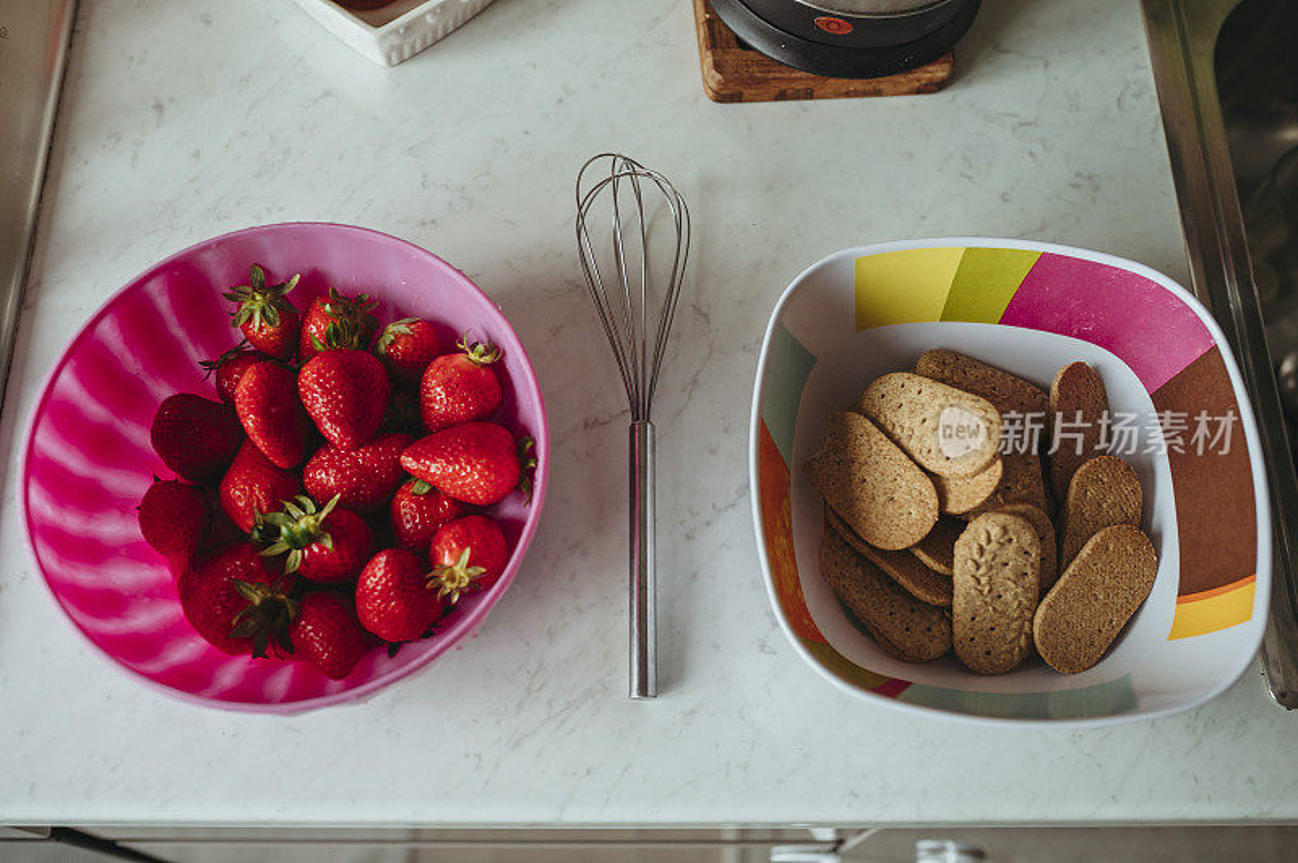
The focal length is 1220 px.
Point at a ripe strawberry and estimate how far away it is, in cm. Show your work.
Pixel: (468, 461)
Edge pixels: (401, 455), (521, 467)
Apparent size = sqrt((521 - 401)^2 + (467 - 455)^2) = 121 px
Actual size ≈ 5.3 cm
Distance = focal length * actual size / apparent size = 1220 * 5.3 / 121 = 53.4 cm
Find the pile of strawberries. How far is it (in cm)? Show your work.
Pixel: (331, 480)
Edge pixels: (208, 639), (442, 338)
Apparent size = sqrt((442 - 208)^2 + (639 - 338)^2) = 381 px
Actual size ≈ 16.9 cm
Distance = focal length * actual size / apparent size = 1220 * 16.9 / 381 = 54.1 cm
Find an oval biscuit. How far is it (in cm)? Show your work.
Pixel: (995, 592)
Edge pixels: (987, 674), (1003, 513)
Apparent size = sqrt((1003 - 987)^2 + (674 - 513)^2) = 162 px
Actual size ≈ 7.0 cm
Distance = focal length * actual size / apparent size = 1220 * 7.0 / 162 = 52.7 cm
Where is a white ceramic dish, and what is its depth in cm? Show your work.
Pixel: (1032, 346)
Edge pixels: (784, 297), (1261, 628)
Apparent size = sqrt((1261 - 784)^2 + (628 - 297)^2) = 581 px
Actual size ≈ 26.2 cm
Distance = focal length * actual size / apparent size = 1220 * 26.2 / 581 = 55.0 cm
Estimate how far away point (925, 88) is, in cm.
66.4
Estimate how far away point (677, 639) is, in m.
0.57
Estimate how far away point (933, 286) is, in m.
0.57
